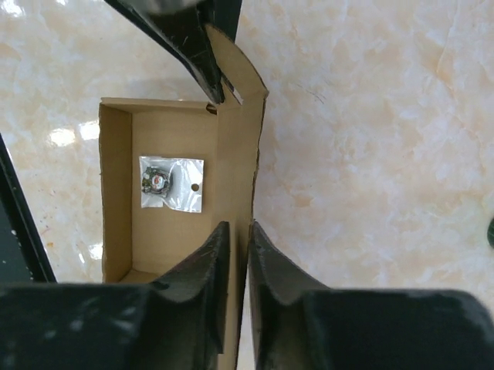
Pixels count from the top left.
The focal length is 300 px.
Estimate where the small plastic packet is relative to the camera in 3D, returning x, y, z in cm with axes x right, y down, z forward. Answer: -7.5, -0.7, 29.8
